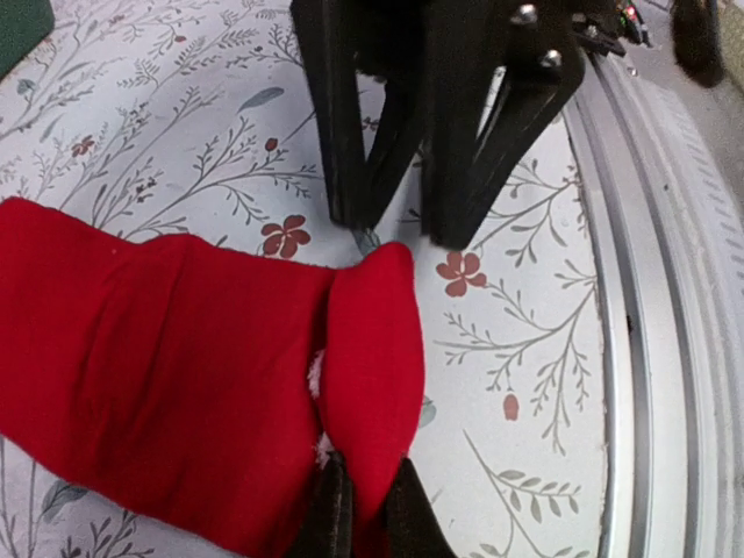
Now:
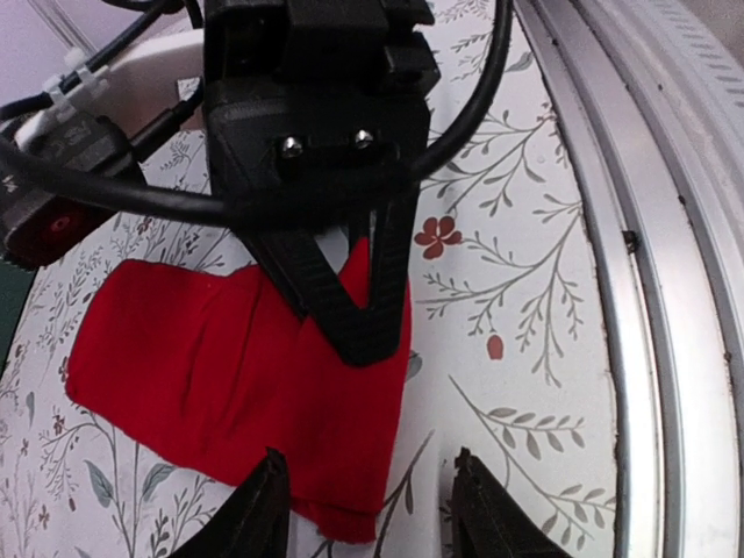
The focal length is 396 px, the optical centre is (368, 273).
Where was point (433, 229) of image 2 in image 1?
[457, 263]
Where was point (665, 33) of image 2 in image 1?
[673, 136]
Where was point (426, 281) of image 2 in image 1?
[446, 321]
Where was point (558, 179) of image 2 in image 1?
[578, 248]
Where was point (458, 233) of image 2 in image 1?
[483, 275]
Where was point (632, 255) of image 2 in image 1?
[632, 339]
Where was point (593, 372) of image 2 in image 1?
[592, 444]
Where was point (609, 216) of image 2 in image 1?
[617, 297]
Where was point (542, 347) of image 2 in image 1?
[552, 413]
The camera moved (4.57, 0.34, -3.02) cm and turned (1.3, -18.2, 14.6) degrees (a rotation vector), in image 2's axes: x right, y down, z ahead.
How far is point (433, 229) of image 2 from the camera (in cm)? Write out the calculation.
Same point in image 1: (457, 263)
Lens distortion: small
With the camera's turn undone = (457, 263) rotated by (-1.3, 18.2, -14.6) degrees = (598, 229)
Shift in x = 598 - 433 = 165 px
Pixels from centre = 598 - 368 = 230 px
Depth = (focal length · move right - pixels from centre · move ahead) / shift = (396 · 4.57 - 230 · (-3.02)) / 165 = (1809.72 - (-694.6)) / 165 = 2504.32 / 165 = 15.2 cm
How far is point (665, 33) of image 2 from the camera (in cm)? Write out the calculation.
Same point in image 1: (673, 136)
Lens distortion: too large to triangulate
Depth by eye ≈ 16.2 cm
